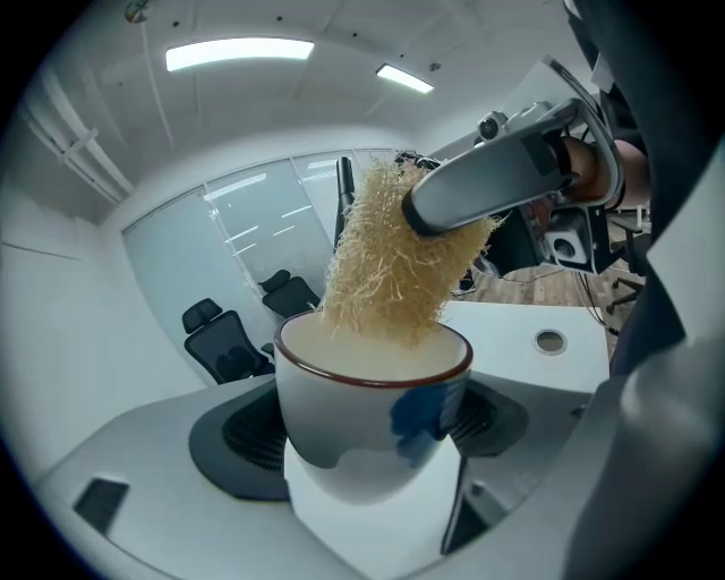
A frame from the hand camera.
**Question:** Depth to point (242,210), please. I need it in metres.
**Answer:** 1.57

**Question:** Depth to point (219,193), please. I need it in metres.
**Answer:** 1.40

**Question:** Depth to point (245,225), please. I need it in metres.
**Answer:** 1.60

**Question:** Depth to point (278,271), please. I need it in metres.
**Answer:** 1.82

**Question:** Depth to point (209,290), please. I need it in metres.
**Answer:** 1.40

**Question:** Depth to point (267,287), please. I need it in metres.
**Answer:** 1.47

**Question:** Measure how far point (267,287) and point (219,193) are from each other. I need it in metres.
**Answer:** 1.25

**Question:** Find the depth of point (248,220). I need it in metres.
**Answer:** 1.62

